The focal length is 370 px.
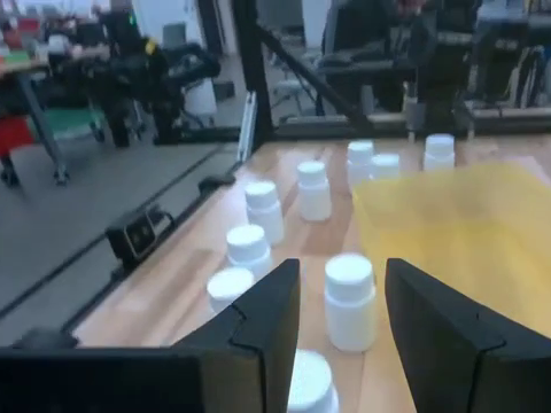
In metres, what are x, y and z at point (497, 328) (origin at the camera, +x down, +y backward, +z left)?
(0.021, -0.061, -0.038)

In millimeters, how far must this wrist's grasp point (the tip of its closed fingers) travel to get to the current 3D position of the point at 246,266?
235

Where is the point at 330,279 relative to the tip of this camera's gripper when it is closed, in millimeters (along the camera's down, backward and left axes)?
(34, -162, -20)

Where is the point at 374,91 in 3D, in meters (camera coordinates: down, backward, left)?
(-0.399, -1.258, -0.344)

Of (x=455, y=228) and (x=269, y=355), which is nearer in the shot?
(x=269, y=355)

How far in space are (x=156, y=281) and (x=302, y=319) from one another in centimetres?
17.9

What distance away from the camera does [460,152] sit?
0.617m

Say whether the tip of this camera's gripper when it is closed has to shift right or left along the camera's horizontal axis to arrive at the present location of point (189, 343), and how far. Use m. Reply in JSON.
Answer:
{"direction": "left", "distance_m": 0.034}

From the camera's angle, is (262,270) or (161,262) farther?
(161,262)

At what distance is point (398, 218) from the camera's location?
42.4 cm

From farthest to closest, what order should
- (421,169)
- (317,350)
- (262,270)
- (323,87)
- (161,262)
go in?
(323,87) > (421,169) > (161,262) > (262,270) > (317,350)

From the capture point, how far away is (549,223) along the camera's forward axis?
0.337 metres

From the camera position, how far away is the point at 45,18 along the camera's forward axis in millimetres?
3180

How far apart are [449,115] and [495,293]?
0.444m

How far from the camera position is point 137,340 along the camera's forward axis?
1.129 feet

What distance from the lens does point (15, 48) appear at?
2.648 m

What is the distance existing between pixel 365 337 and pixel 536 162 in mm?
455

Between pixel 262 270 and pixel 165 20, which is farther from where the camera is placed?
pixel 165 20

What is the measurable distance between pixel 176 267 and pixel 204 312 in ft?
0.308

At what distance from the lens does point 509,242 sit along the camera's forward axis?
0.374 meters

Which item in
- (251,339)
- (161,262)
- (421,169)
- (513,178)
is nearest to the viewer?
(251,339)

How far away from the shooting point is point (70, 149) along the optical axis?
364.3 cm

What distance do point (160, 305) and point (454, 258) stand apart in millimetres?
303

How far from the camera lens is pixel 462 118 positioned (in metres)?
0.666

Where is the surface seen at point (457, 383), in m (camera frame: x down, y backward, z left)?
(0.031, -0.062, -0.032)

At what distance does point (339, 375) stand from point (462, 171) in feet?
0.869

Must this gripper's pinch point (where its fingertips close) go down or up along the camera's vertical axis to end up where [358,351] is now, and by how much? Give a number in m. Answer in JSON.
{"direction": "down", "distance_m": 0.096}
